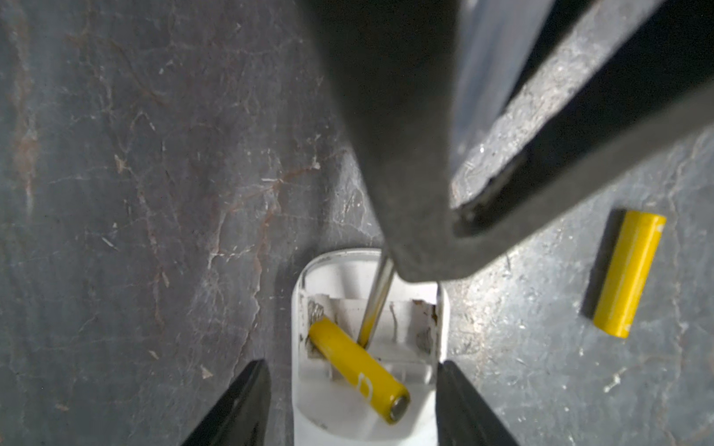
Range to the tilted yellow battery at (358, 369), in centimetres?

around 9.5 centimetres

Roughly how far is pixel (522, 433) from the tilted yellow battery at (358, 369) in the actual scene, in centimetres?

around 8.8 centimetres

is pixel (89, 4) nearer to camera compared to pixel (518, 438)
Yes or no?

yes

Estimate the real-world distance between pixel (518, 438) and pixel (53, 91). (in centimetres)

around 23.1 centimetres

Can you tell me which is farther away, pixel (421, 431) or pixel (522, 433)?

pixel (522, 433)

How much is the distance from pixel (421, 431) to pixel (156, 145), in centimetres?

around 14.2 centimetres

